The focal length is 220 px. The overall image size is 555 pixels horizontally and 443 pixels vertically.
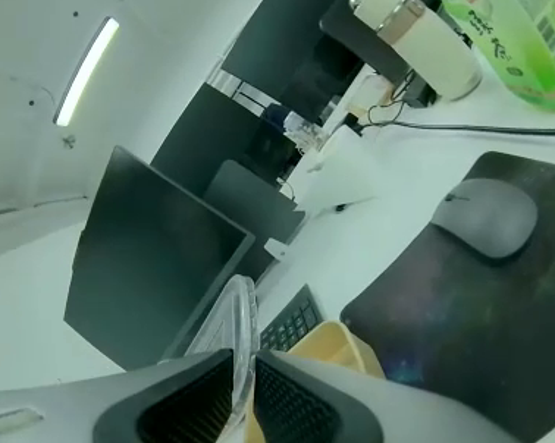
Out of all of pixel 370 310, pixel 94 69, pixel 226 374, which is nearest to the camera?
pixel 226 374

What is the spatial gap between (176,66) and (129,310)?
10.941ft

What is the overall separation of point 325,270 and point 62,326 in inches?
79.88

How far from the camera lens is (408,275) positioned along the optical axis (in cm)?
20.4

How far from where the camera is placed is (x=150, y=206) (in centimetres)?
35.7

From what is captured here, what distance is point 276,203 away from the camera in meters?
0.513

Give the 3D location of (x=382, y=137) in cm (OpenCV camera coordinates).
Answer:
(21.9, -17.7, 44.0)

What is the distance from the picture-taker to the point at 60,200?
7.878ft

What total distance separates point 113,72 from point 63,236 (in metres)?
2.144

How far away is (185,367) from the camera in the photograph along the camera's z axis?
7.4 cm

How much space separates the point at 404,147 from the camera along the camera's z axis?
34.6 centimetres

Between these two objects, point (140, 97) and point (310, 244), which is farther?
point (140, 97)

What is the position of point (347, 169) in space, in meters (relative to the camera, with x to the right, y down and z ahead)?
(0.110, -0.083, 0.347)

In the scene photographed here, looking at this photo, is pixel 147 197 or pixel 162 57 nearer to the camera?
pixel 147 197

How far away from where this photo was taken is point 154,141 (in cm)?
276.7

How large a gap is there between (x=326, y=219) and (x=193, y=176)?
0.399m

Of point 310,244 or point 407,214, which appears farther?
point 310,244

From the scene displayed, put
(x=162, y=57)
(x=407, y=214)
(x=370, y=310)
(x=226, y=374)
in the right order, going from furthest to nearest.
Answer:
(x=162, y=57) → (x=407, y=214) → (x=370, y=310) → (x=226, y=374)

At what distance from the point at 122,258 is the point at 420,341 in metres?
0.481

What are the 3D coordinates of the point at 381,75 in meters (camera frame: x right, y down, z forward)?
(0.263, -0.365, 0.493)

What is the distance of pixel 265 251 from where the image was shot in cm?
54.4

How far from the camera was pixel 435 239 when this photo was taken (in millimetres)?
200

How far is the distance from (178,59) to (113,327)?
134.14 inches
